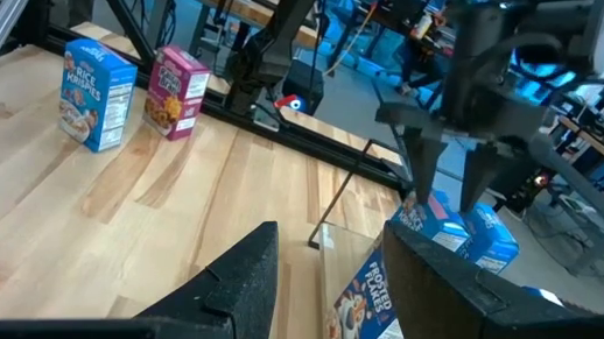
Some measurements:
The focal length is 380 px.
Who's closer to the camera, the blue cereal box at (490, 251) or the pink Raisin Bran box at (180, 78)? Going with the blue cereal box.
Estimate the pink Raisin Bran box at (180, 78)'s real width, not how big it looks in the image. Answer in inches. Maybe 3.2 in.
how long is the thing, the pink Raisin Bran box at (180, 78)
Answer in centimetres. That's around 12.8 cm.
